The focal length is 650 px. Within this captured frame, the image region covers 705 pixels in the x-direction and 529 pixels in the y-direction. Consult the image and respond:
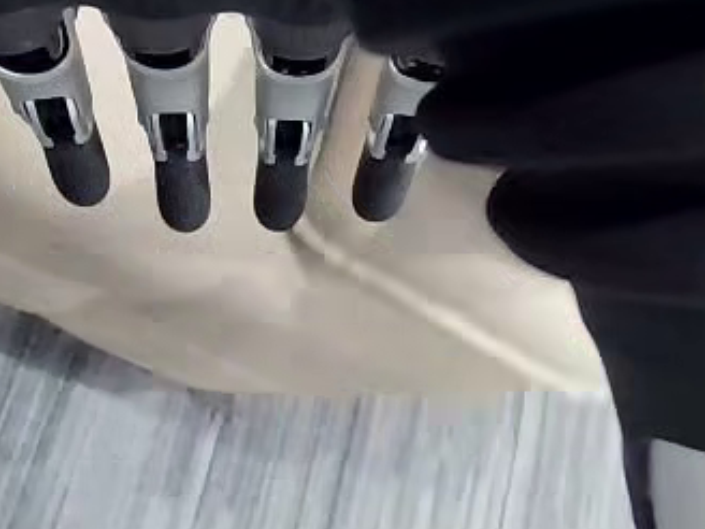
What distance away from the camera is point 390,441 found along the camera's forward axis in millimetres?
1048

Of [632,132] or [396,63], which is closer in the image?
[632,132]

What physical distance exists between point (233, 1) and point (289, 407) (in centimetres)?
84.5

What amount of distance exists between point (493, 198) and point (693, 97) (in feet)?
0.101

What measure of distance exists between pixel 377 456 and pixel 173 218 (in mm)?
900

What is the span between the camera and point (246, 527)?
0.827 metres

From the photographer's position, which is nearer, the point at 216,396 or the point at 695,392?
the point at 695,392

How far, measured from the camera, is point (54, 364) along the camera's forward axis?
671 millimetres

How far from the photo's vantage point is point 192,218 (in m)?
0.188

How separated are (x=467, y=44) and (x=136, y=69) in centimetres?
9.0

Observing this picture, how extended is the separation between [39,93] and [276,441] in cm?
80.0

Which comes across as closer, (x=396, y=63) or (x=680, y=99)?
(x=680, y=99)

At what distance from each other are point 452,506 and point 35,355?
2.618ft

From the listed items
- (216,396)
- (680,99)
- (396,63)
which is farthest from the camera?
(216,396)

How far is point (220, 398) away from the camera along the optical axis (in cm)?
81.5

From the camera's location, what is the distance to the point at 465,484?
1.207 m

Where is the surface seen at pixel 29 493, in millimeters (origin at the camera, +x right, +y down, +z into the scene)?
(-333, 235, 634)

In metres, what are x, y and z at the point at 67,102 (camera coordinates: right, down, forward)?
(-0.058, -0.033, 0.130)

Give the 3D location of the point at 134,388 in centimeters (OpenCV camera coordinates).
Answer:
(-25.5, 14.4, 73.2)

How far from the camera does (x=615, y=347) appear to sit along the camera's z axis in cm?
8.1

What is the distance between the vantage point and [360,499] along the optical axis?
3.234 feet

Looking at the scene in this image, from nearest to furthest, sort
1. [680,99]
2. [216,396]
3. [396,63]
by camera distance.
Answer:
[680,99]
[396,63]
[216,396]

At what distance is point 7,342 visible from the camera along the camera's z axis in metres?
0.640
